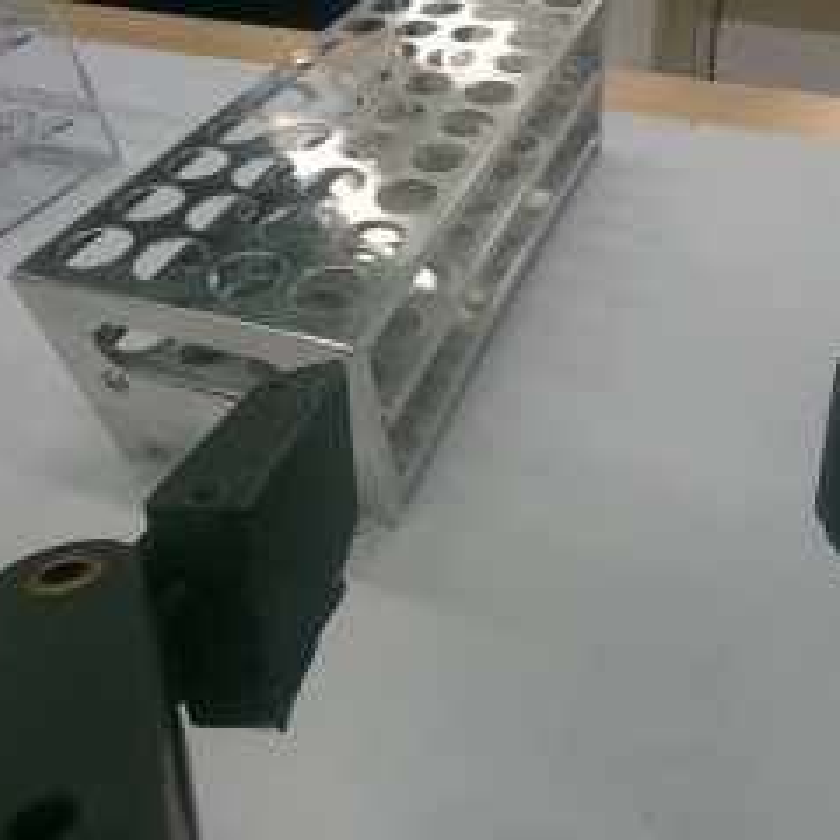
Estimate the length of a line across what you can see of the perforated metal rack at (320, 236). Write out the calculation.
True size ~ 12.5 cm
Edge pixels: (255, 87), (467, 362)
Size in the image = sqrt((467 - 255)**2 + (362 - 87)**2) = 347 px
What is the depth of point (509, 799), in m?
0.178
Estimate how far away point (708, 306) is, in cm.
29.9
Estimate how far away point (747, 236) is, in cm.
33.1
